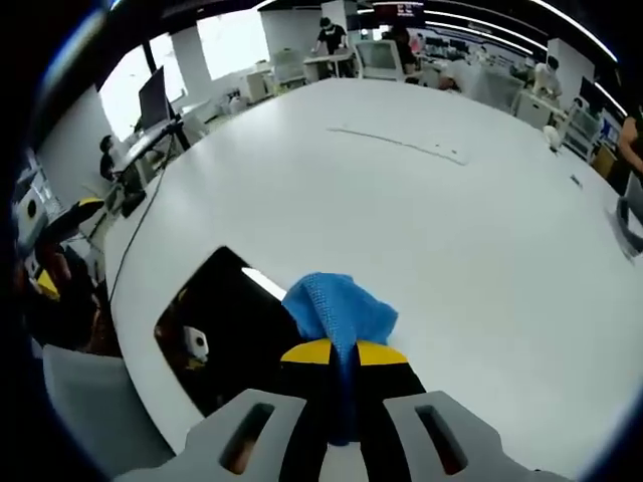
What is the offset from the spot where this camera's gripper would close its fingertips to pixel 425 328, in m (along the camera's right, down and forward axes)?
(0.069, 0.019, 0.038)

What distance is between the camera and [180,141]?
0.67 m

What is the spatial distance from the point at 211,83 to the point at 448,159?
5.23 metres

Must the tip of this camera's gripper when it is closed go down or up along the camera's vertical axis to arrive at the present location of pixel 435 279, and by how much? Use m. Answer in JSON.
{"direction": "up", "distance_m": 0.021}

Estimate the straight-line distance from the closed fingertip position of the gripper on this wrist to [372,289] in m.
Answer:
0.07

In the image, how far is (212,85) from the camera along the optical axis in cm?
307.4

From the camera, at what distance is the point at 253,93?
10.780 ft

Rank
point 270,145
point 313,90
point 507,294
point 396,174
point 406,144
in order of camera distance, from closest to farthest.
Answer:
point 507,294 → point 396,174 → point 406,144 → point 270,145 → point 313,90

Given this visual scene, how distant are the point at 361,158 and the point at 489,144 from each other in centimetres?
32.6

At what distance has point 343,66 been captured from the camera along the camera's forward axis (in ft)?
8.93

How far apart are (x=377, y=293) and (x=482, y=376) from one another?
5.27 inches

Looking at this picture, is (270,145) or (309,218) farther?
(270,145)

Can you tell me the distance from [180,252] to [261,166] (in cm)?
20.8

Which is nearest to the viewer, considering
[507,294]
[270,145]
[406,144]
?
[507,294]

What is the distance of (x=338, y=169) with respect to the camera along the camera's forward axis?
0.32 metres

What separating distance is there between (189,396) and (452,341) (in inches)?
10.37

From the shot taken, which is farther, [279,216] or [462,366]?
[279,216]

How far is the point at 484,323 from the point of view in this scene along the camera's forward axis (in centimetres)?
15.7

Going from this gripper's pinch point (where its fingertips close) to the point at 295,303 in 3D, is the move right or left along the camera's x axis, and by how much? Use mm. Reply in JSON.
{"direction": "left", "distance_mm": 35}

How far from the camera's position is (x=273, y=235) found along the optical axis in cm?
24.9

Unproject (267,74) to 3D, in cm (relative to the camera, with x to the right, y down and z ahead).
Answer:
(-127.2, -322.9, 289.2)

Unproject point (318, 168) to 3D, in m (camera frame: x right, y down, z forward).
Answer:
(-0.026, -0.123, 0.322)

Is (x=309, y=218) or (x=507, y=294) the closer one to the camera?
(x=507, y=294)

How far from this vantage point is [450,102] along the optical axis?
1.754 feet

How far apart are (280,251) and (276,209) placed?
0.236 ft

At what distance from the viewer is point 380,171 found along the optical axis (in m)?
0.30

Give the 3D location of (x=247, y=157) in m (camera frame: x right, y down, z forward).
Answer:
(-0.182, -0.184, 0.388)
